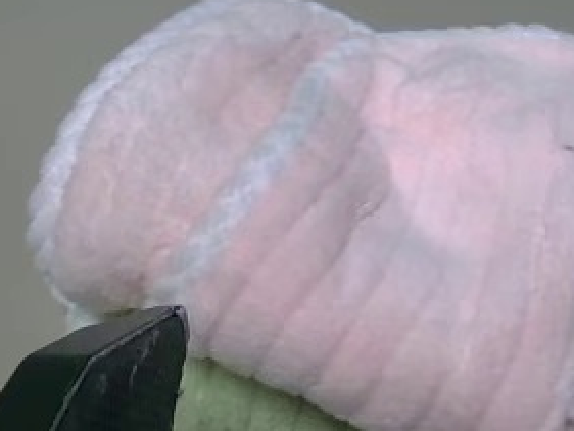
<question>Does the spot at (415, 376) fall at a range of less than 10 cm from the camera? (Y/N)</question>
<answer>N</answer>
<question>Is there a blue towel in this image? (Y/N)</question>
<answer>N</answer>
